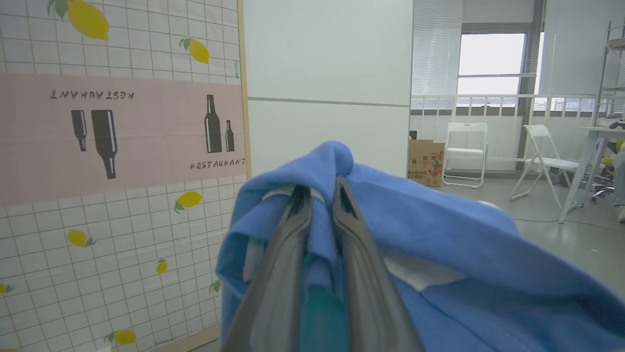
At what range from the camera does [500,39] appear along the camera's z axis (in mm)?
3150

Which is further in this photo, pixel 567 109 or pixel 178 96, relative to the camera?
pixel 567 109

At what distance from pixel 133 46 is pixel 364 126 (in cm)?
73.0

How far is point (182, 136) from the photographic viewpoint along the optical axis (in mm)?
723

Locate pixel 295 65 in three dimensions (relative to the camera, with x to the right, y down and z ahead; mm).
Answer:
(-54, -318, 742)

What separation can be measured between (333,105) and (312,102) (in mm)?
74

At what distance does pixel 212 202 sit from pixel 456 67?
3.766 meters

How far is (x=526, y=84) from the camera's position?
320.4 centimetres

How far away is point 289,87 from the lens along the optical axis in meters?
0.755

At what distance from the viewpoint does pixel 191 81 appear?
0.713m

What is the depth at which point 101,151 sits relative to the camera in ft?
2.022

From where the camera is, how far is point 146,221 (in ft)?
2.292

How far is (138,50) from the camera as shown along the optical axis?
0.626m

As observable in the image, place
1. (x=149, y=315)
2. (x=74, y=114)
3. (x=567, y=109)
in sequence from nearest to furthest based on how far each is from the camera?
(x=74, y=114)
(x=149, y=315)
(x=567, y=109)

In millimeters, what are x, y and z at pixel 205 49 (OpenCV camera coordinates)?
(-327, -361, 720)

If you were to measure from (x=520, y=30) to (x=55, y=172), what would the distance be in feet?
15.297

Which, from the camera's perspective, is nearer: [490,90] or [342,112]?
[342,112]

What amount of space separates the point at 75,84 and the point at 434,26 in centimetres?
392.9

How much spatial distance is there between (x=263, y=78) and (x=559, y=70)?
426.2 centimetres

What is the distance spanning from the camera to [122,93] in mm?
623

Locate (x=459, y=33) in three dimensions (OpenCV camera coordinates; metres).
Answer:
(2.028, -1.838, 3.222)

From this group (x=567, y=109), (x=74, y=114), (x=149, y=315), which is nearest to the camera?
(x=74, y=114)

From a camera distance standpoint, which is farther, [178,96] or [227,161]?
[227,161]
